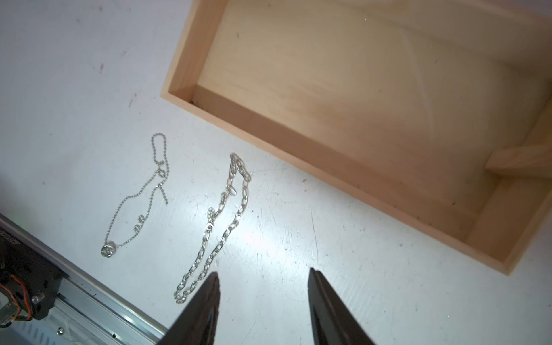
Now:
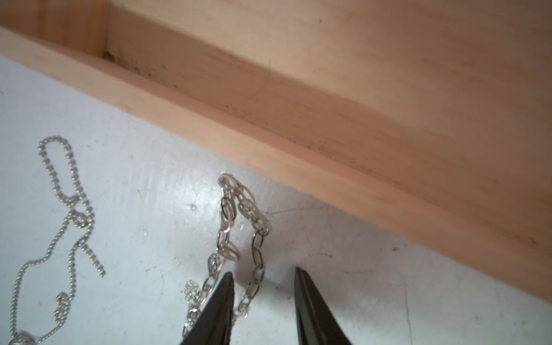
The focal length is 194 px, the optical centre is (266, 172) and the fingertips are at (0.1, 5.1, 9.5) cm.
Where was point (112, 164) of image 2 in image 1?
[183, 146]
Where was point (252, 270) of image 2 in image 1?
[241, 199]
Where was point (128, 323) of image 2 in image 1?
[173, 234]
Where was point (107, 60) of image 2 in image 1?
[191, 103]
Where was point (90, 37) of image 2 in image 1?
[188, 95]
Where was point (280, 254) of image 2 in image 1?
[255, 193]
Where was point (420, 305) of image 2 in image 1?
[318, 220]
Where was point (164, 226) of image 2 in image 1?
[202, 178]
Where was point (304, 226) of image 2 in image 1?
[266, 179]
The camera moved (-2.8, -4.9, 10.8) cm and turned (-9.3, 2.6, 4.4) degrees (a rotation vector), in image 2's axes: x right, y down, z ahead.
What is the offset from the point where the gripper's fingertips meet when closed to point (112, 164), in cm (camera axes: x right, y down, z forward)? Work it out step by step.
In image 1: (183, 146)
Lens distortion: small
With the camera's turn undone = (183, 146) rotated by (9.3, -2.6, -4.4) degrees = (166, 119)
Parallax in x = 166 - 112 = 54 px
Pixels from centre = 166 - 266 = -100 px
Depth = (focal length * move right - pixels from centre * move ahead) / parallax = (194 * (-2.8) - (-100) * 10.8) / 54 = (-543.2 - (-1080)) / 54 = 536.8 / 54 = 9.9 cm
Right of the camera = (x - centre x) * depth / focal length = (112 - 266) * 9.9 / 194 = -7.9 cm
Down from the camera = (y - centre y) * depth / focal length = (164 - 172) * 9.9 / 194 = -0.4 cm
Offset = (right, down, depth) - fingertips = (-7.9, -0.4, 9.9) - (0.1, 5.1, 9.5) = (-8.0, -5.5, 0.4) cm
Would closing now pinch that exact spot? no
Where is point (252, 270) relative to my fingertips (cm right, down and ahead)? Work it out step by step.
In image 1: (241, 199)
Lens distortion: small
With the camera's turn undone = (241, 199) rotated by (9.3, -2.6, -4.4) degrees = (233, 170)
Parallax in y = 170 - 270 = -100 px
Pixels from centre = 170 - 172 = -2 px
Depth = (focal length * move down - pixels from centre * move ahead) / parallax = (194 * (-4.9) - (-2) * 10.8) / (-100) = (-950.6 - (-21.6)) / (-100) = -929 / (-100) = 9.3 cm
Right of the camera ~ -0.7 cm
Down from the camera ~ 4.4 cm
Offset = (right, down, depth) - fingertips = (-0.7, 4.4, 9.3) - (0.1, 5.1, 9.5) = (-0.8, -0.7, -0.2) cm
Would closing now pinch that exact spot? yes
